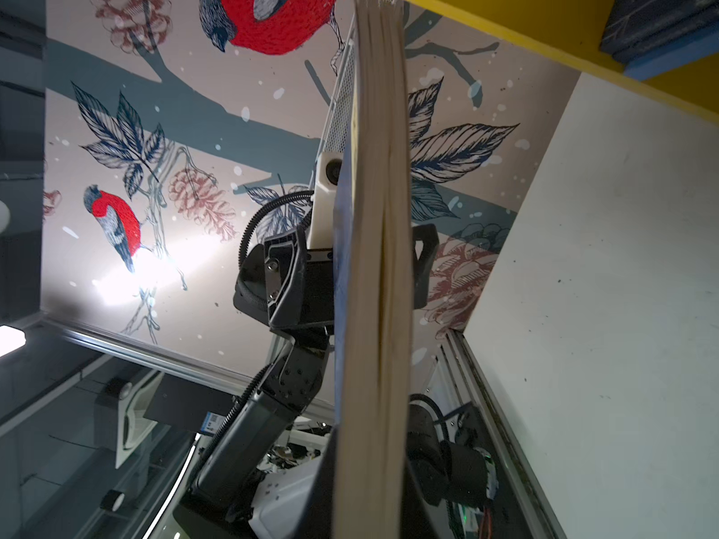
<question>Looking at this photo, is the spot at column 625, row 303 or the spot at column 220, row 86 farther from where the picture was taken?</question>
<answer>the spot at column 220, row 86</answer>
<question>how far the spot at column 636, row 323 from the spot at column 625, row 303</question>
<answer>about 0.022 meters</answer>
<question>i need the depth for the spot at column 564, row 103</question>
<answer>about 0.545 meters</answer>
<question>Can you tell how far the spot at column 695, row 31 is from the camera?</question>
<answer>about 0.133 meters</answer>
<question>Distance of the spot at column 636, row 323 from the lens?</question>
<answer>about 0.269 meters</answer>
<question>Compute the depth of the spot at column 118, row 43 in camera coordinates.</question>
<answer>about 0.572 meters</answer>
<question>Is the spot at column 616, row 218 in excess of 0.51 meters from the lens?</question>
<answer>no</answer>
